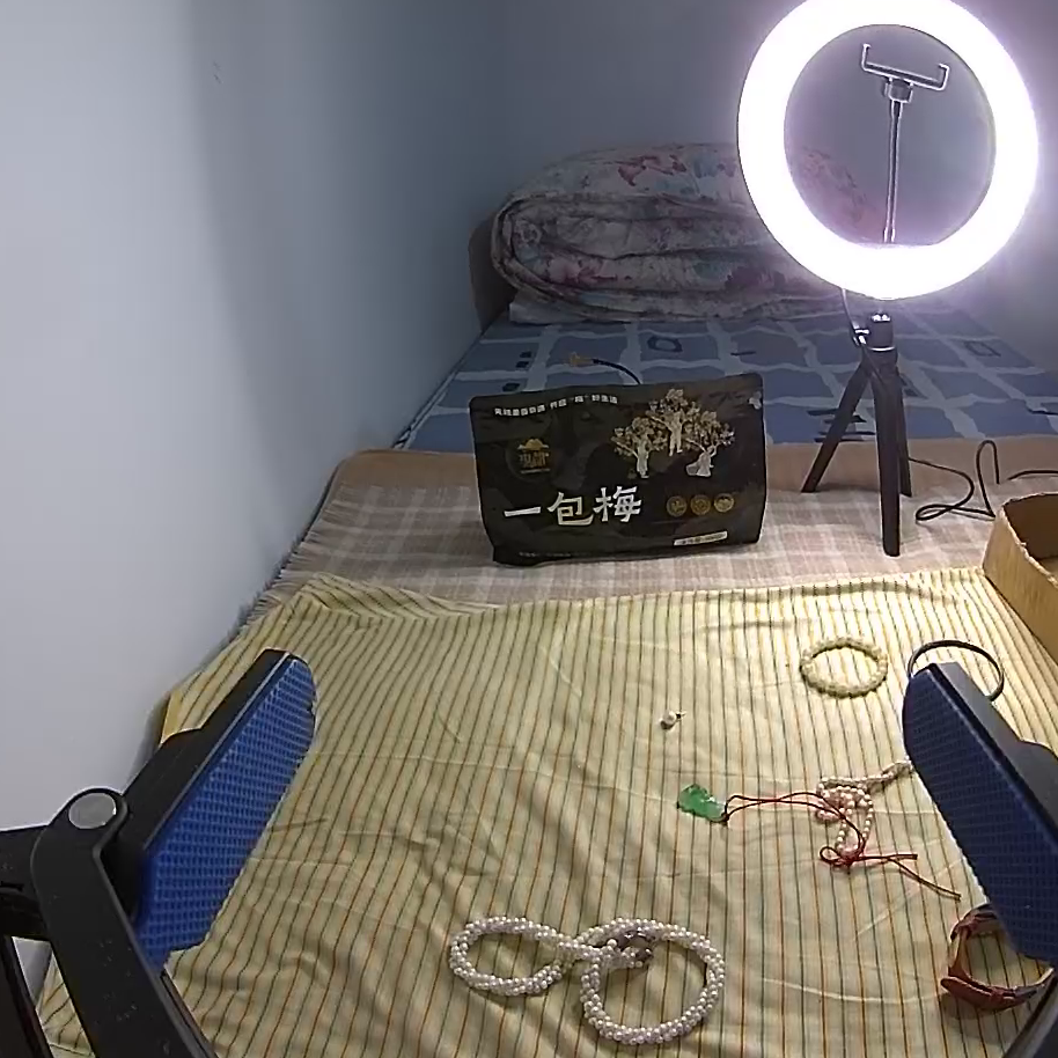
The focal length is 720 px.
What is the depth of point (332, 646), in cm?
49.0
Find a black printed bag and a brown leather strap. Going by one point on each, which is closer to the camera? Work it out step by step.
Black printed bag: pixel (619, 476), depth ≈ 57.6 cm
Brown leather strap: pixel (987, 974), depth ≈ 23.7 cm
Comparison: 23.7 < 57.6
Closer to the camera: brown leather strap
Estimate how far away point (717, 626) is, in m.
0.50
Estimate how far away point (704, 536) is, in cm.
59.4
